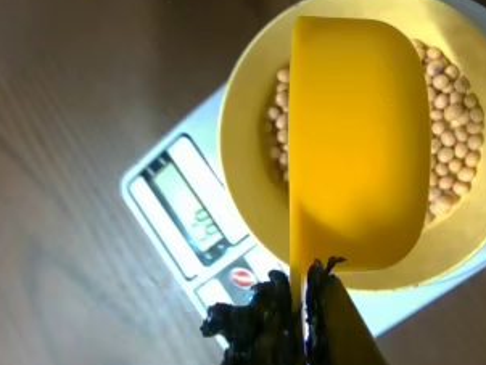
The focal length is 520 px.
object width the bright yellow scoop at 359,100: 3.1 cm.
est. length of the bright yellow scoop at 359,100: 5.7 cm.
